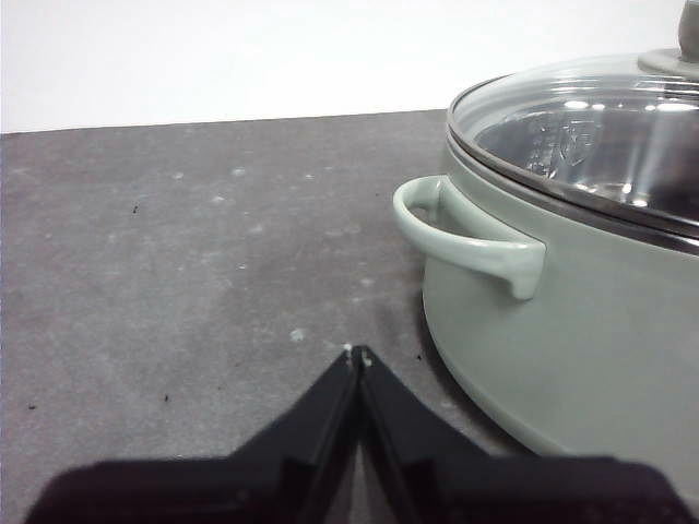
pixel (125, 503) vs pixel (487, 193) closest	pixel (125, 503)
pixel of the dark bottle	no dark bottle in view
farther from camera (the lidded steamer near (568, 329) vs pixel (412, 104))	pixel (412, 104)
